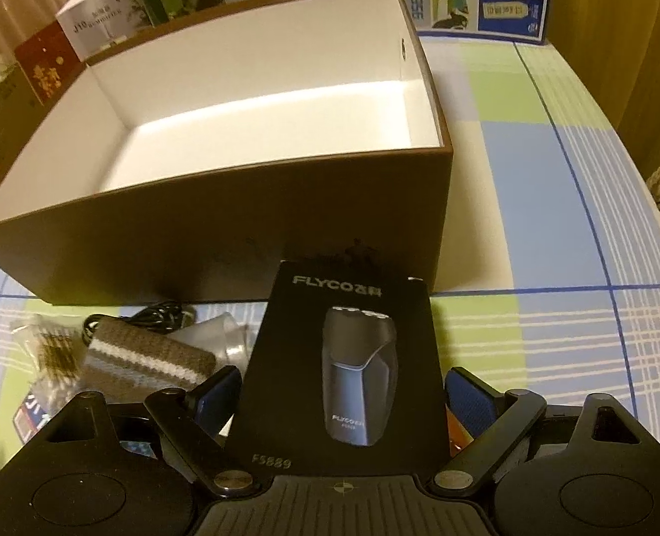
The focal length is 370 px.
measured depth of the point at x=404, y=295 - 0.156 metres
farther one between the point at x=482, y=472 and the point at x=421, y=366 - the point at x=421, y=366
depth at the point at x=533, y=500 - 0.046 metres
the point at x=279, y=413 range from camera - 0.111 metres
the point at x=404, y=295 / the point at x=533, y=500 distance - 0.114 metres
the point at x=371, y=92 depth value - 0.343 metres
